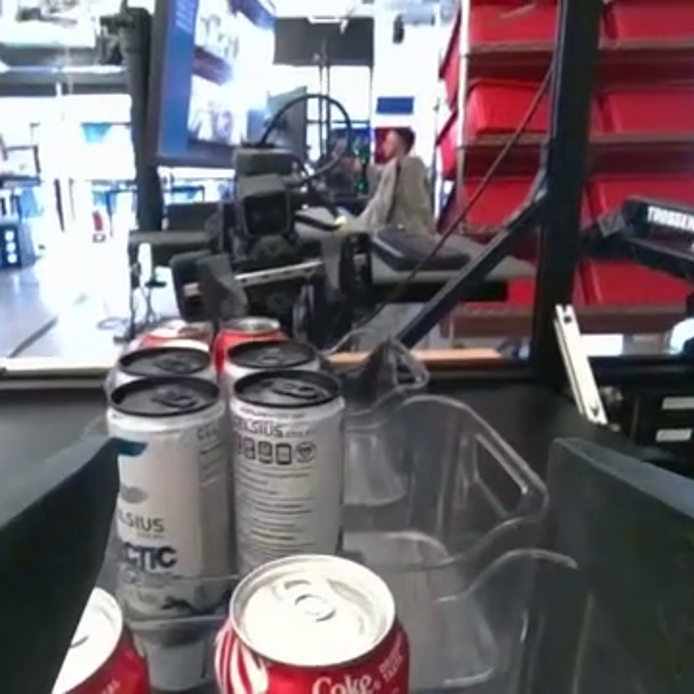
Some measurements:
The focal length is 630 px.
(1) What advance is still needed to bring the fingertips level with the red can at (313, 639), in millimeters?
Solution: 53 millimeters
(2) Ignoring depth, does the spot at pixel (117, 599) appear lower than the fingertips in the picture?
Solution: yes
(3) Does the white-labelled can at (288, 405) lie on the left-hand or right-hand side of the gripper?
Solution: left
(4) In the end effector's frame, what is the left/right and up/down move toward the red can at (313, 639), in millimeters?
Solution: left by 3 millimeters; down by 92 millimeters
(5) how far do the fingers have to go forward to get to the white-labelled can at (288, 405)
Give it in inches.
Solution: 6.5 inches
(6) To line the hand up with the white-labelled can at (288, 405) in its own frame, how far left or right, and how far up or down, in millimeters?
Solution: left by 12 millimeters; down by 65 millimeters
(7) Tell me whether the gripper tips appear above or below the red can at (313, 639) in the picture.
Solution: above
